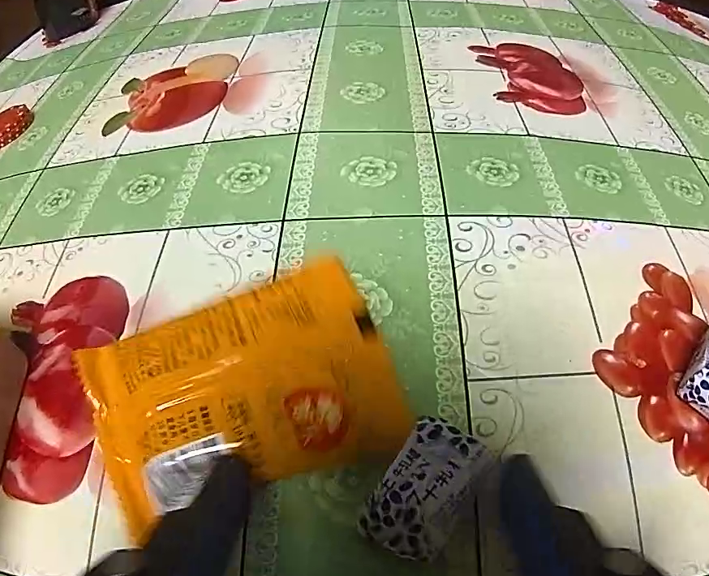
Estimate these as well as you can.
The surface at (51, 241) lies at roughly 7.5 inches from the camera.
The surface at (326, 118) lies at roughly 9.1 inches from the camera.
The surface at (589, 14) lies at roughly 13.3 inches from the camera.
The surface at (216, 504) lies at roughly 3.5 inches from the camera.
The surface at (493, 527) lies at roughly 4.5 inches from the camera.
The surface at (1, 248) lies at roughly 7.6 inches from the camera.
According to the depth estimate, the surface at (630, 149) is 8.5 inches from the camera.
